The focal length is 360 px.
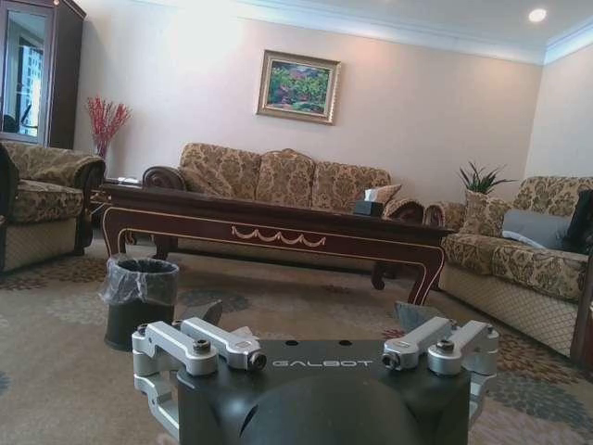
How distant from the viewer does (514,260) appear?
5.987 ft

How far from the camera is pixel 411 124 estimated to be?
386.2cm

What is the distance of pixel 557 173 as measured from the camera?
353.2 cm

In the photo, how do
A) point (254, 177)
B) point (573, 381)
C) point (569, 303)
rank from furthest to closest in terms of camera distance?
point (254, 177) > point (569, 303) > point (573, 381)

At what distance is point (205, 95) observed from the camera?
3.718m

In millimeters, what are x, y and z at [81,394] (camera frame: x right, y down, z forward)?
(-536, 432, 916)

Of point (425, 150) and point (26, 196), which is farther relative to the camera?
point (425, 150)

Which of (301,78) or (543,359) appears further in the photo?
(301,78)

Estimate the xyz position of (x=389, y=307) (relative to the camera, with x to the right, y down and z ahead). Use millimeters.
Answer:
(565, 477, 2097)

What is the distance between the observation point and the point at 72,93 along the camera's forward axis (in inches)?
138.66

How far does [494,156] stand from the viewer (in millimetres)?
3939

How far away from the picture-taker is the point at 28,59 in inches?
127.71

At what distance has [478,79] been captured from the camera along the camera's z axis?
152.51 inches

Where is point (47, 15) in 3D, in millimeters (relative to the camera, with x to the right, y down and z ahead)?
(-2142, -1841, 3168)

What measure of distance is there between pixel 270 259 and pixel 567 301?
1957 millimetres

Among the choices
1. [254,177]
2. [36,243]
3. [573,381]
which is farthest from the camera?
[254,177]

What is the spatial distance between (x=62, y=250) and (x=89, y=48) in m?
2.491

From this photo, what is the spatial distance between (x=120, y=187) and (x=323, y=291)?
4.282 ft

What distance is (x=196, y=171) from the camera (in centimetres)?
298.1

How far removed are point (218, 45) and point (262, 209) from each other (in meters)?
2.716

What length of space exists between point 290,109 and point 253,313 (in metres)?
2.628

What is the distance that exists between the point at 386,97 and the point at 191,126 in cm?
206.6

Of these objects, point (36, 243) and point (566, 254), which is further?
point (36, 243)
